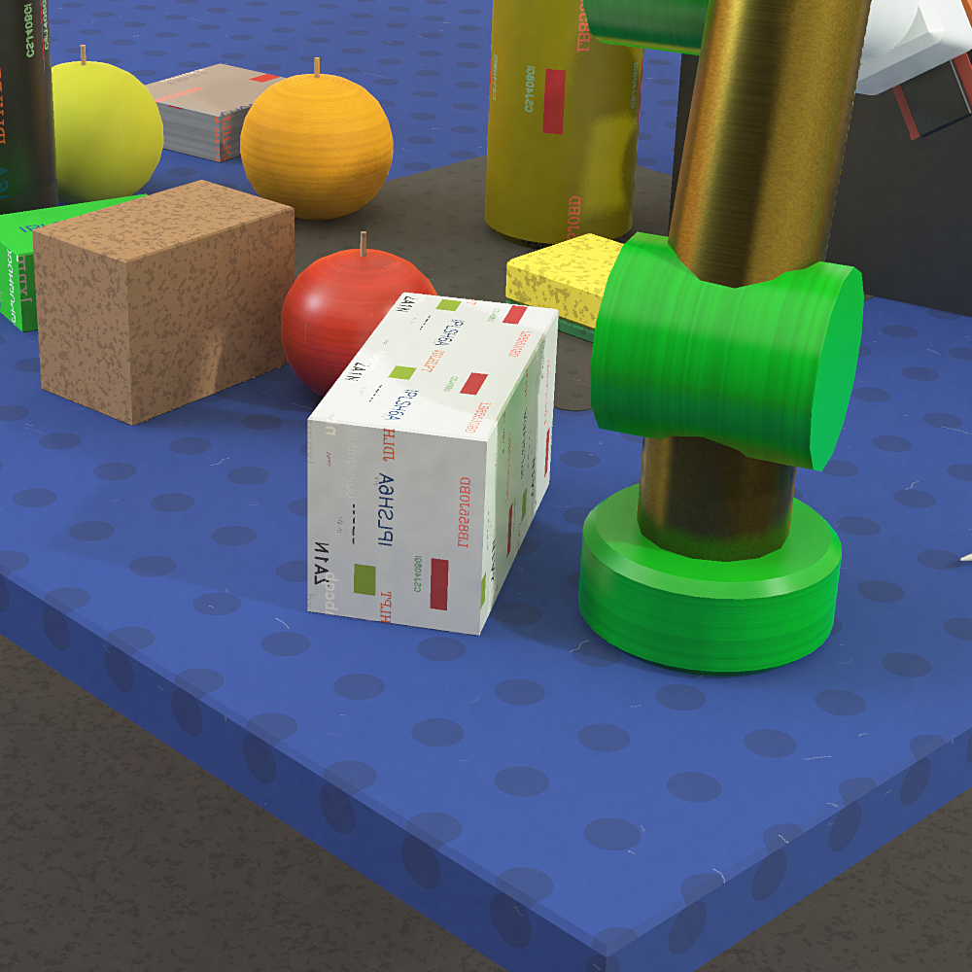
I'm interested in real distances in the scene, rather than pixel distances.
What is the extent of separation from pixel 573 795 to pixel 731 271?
0.558 feet

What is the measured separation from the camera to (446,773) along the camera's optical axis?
639mm

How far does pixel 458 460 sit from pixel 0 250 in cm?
34.9

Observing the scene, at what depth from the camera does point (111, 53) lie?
1.400 m

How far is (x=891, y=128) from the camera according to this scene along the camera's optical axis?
3.263 ft

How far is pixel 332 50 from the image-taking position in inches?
56.33

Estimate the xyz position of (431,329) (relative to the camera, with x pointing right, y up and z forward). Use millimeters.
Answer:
(-20, 57, 768)

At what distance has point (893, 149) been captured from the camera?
0.998 meters

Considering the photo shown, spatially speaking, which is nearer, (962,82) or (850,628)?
(850,628)

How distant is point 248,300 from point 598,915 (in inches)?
15.42

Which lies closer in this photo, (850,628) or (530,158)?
(850,628)

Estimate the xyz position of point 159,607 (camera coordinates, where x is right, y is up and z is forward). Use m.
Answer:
(-0.112, -0.042, 0.724)

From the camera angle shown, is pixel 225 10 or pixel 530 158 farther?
pixel 225 10

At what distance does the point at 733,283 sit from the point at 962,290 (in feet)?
1.233

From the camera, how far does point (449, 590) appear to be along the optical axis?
2.326 feet

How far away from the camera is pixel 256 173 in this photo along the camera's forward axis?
1.077 metres

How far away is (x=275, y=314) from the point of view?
90.8 centimetres
